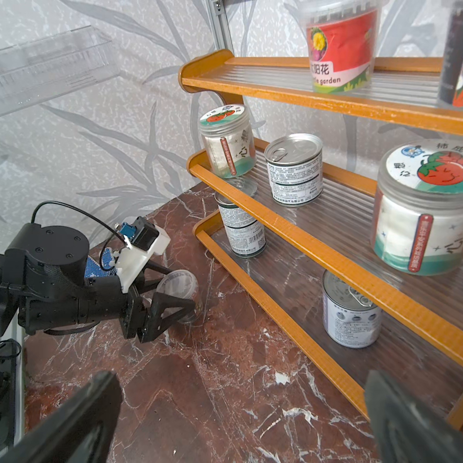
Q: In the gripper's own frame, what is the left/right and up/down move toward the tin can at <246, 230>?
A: 0.5cm right / 11.3cm down
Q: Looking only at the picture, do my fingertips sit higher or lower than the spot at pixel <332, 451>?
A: Higher
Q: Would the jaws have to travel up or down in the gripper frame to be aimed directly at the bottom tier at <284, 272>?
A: Down
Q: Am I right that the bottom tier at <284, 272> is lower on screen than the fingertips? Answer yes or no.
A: No
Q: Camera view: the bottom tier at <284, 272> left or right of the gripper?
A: Right
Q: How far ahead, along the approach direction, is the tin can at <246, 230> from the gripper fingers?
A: 34.9cm
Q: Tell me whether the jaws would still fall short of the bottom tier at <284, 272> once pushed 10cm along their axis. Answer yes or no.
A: Yes
